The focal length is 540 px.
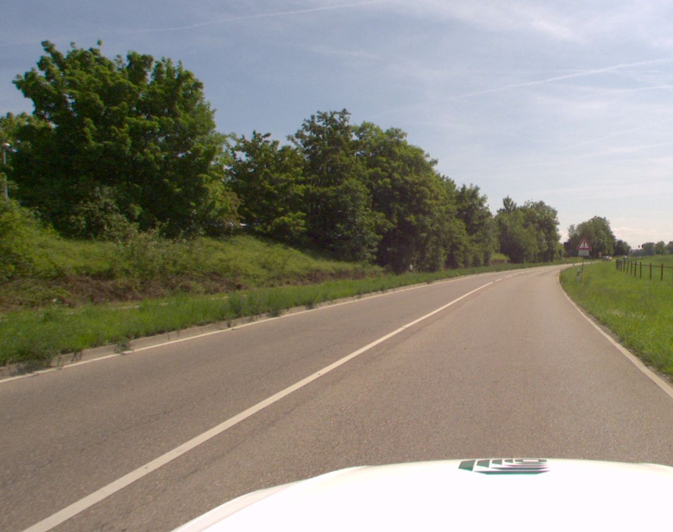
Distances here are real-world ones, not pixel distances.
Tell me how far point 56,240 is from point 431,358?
17.4 metres

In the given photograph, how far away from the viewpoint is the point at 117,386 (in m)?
7.25

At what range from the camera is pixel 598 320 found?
11466mm

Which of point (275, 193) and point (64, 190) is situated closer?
point (64, 190)

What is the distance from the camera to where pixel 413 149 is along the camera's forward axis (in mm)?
45635

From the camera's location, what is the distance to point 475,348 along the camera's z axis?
8546mm

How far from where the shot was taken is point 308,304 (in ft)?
56.6

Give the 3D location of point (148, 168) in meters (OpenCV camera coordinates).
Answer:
(-7.37, -4.08, 25.93)

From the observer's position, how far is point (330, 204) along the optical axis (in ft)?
123

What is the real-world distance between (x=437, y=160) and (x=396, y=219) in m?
7.51

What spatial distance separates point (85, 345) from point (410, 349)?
4.88 m

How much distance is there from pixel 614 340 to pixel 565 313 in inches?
196

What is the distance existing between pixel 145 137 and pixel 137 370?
2058 centimetres

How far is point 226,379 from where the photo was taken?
7375 mm

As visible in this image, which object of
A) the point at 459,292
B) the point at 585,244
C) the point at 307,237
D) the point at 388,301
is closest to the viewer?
the point at 388,301

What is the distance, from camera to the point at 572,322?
11.5 metres

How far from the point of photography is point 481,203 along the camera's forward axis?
72.1 meters

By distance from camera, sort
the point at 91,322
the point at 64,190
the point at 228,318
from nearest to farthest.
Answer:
the point at 91,322 < the point at 228,318 < the point at 64,190

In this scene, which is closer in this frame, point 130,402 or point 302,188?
point 130,402

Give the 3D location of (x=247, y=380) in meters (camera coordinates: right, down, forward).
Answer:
(-0.97, 1.37, 7.22)

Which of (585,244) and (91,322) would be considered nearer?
(91,322)

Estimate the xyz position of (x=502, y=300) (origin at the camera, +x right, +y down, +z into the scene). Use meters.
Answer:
(5.77, 1.21, 18.08)

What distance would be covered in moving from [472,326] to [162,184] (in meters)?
20.8
